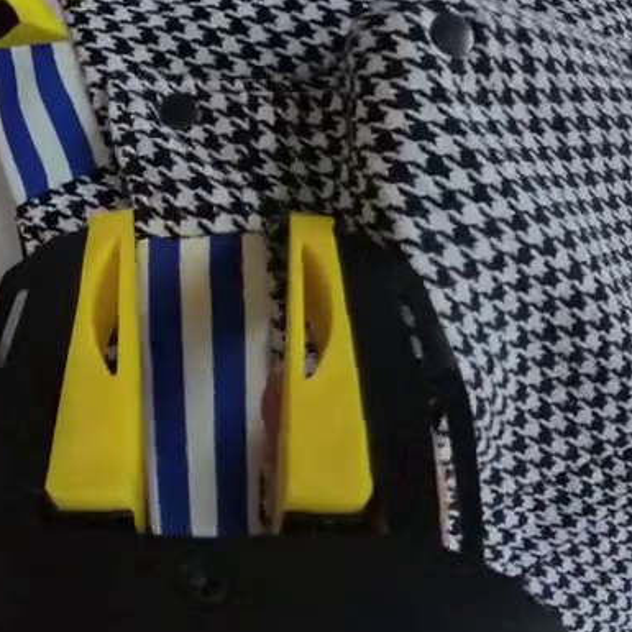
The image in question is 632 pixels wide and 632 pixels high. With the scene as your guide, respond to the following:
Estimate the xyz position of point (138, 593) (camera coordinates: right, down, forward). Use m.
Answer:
(-0.018, 0.034, 0.047)

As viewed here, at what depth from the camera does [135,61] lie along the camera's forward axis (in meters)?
0.158

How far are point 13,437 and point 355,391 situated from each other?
57 millimetres

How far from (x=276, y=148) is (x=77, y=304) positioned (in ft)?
0.347

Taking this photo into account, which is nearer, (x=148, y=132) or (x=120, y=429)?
(x=120, y=429)

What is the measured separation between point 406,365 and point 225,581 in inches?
1.95

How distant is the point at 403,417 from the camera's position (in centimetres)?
7.9

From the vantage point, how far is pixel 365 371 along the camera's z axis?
3.30 inches

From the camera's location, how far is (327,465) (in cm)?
7.1

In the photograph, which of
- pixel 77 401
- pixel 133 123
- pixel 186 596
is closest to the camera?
pixel 186 596

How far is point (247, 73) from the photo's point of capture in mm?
165

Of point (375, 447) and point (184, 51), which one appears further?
point (184, 51)

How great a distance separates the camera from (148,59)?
15.9 cm

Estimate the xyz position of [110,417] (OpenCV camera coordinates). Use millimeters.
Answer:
(-32, 17, 69)

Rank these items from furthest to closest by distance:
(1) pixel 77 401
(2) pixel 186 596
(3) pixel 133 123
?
(3) pixel 133 123
(1) pixel 77 401
(2) pixel 186 596

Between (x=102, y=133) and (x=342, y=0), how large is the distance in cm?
11.8

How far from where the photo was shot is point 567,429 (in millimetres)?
174

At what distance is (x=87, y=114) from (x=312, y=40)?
10.0 cm

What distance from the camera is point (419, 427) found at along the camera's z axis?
0.256ft

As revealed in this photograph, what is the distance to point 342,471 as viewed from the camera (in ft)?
0.232

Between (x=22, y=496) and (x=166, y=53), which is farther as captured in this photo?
(x=166, y=53)

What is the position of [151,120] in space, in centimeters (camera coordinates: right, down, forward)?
(-6.1, -7.5, 15.8)

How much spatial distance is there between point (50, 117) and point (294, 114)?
0.104 metres
